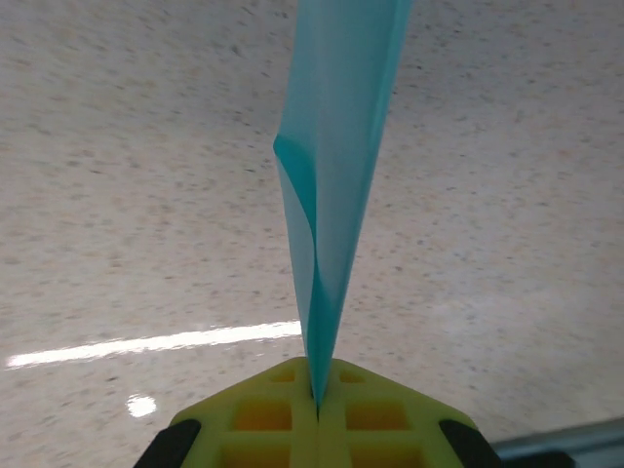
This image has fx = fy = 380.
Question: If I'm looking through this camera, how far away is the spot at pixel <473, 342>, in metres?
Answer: Close to 0.284 m.

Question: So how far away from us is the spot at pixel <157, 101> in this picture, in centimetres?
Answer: The camera is 21.4 cm from the spot at pixel <157, 101>.

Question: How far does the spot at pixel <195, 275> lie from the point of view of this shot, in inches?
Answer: Maybe 9.2 in.

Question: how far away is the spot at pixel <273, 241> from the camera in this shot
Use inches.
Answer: About 9.5 in.

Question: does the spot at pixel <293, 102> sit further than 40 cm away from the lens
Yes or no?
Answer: no

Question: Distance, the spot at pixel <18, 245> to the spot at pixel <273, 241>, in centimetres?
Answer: They're about 14.3 cm apart.

